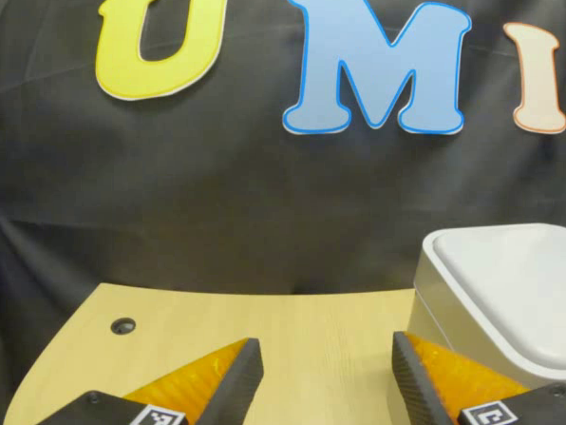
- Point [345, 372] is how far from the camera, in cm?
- Around 43.3 centimetres
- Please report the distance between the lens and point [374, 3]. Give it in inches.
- Around 15.8 inches
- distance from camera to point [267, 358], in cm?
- Around 47.4 centimetres
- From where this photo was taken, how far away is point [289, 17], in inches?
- Around 16.7 inches
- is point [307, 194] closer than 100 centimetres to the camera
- Yep
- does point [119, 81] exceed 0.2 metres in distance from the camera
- Yep
